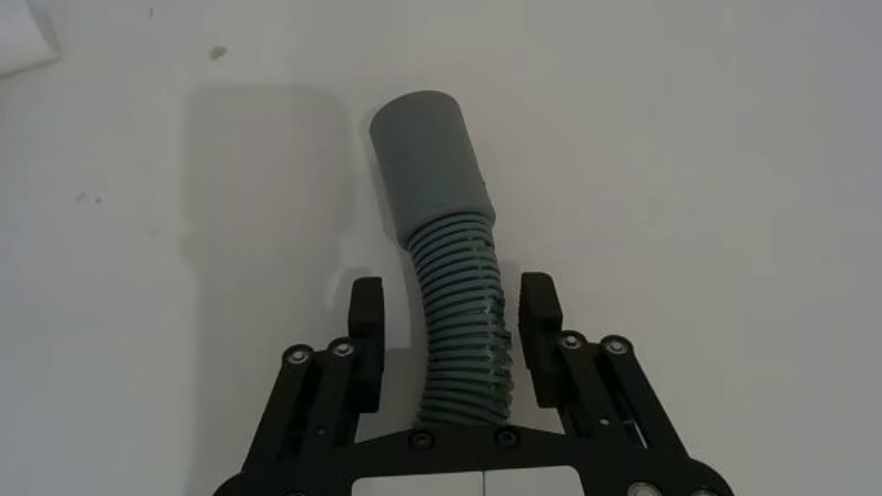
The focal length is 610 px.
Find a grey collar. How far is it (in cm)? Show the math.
Pixel: (427, 166)
Edge pixels: (381, 179), (474, 153)
Size in the image = sqrt((474 - 381)^2 + (179 - 153)^2) = 97 px
True size ≈ 2.7 cm
Distance from the camera = focal length * true size / size in the image = 610 * 2.7 / 97 = 17.0 cm
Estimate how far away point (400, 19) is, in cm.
18.7
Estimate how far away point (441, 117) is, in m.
0.166
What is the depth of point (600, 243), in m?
0.168
